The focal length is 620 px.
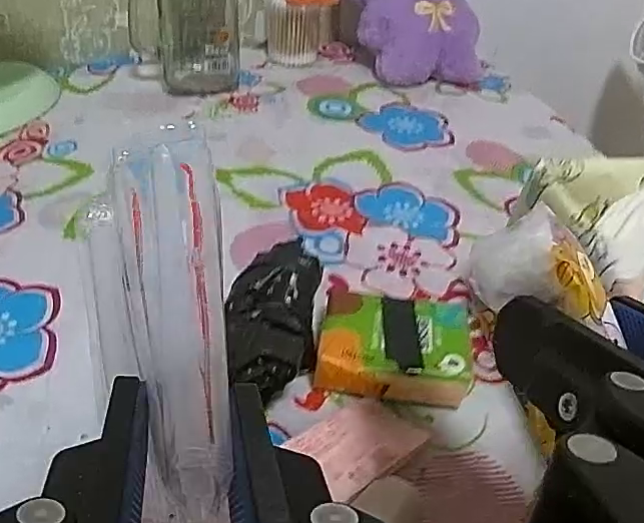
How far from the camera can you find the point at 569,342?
11.3cm

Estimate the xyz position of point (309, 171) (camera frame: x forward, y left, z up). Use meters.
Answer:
(0.450, 0.008, 0.065)

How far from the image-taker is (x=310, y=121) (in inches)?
20.47

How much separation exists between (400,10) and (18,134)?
1.260 ft

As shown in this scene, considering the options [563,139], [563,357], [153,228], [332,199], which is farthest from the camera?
[563,139]

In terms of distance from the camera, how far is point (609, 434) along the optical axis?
0.083 meters

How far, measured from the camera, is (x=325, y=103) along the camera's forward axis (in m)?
0.555

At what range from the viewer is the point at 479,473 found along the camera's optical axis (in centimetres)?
25.7

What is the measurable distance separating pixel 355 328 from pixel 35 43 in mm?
533

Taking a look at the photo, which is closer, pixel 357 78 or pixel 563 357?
pixel 563 357

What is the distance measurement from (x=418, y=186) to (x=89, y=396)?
0.274 m

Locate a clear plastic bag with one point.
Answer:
(168, 278)

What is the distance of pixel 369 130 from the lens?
512mm

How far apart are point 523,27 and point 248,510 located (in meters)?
0.828

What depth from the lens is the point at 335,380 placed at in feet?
0.916

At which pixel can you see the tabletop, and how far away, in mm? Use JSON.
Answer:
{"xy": [13, 181], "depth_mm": 420}

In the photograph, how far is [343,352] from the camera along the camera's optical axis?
0.908ft

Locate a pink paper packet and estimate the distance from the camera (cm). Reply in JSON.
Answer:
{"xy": [358, 440], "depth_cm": 25.5}

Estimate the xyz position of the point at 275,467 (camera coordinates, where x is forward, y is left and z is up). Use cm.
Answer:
(9.2, 0.6, -3.2)

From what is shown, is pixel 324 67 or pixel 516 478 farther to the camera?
pixel 324 67

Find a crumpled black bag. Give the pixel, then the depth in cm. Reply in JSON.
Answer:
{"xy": [272, 321], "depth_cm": 26.8}
